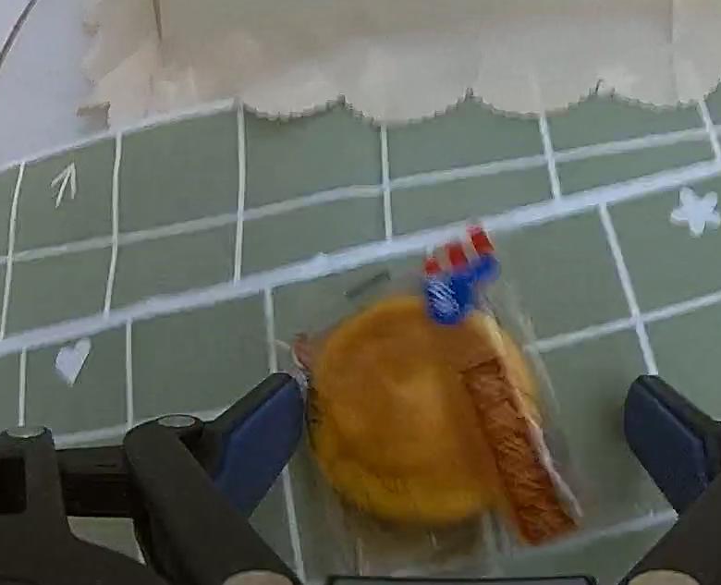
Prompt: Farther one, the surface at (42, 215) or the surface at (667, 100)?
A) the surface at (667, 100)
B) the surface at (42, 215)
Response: B) the surface at (42, 215)

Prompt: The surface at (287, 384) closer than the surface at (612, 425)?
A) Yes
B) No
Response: A) Yes

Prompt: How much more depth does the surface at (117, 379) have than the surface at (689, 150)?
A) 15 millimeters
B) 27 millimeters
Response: B) 27 millimeters

